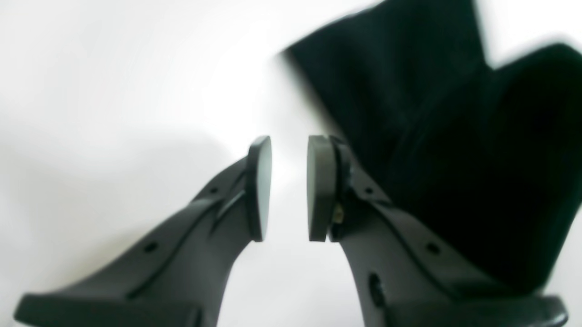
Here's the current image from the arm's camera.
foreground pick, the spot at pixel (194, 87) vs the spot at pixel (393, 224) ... the spot at pixel (393, 224)
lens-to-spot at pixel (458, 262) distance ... 0.056 meters
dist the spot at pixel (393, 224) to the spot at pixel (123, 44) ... 0.244 meters
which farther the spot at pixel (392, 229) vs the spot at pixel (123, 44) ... the spot at pixel (123, 44)
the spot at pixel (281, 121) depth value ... 0.197 meters
